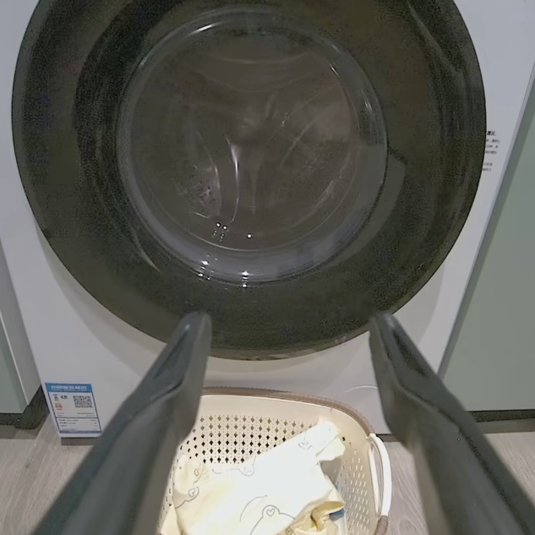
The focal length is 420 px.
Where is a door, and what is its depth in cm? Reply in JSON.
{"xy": [251, 154], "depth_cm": 47.2}
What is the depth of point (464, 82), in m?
0.39
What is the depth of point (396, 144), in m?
0.43
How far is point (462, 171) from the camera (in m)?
0.42
